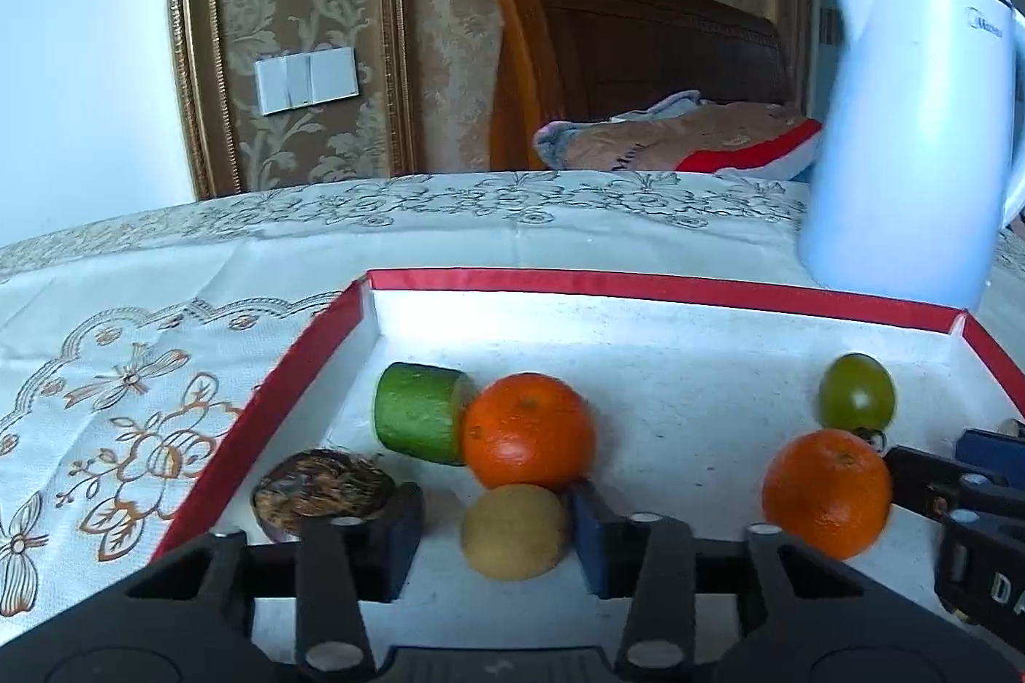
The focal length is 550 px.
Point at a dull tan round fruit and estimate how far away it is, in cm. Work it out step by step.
Pixel: (515, 533)
Endpoints: (515, 484), (515, 580)
Span in the image = 580 - 484 = 96 px
True span ≈ 2.7 cm
Distance from the camera = focal length × true span / span in the image = 550 × 2.7 / 96 = 15.5 cm
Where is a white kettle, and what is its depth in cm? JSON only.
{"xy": [921, 173], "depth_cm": 23.5}
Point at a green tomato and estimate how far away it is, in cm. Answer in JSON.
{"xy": [856, 394], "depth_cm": 17.4}
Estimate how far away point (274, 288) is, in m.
0.319
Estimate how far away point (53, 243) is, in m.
0.465
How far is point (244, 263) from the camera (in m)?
0.354
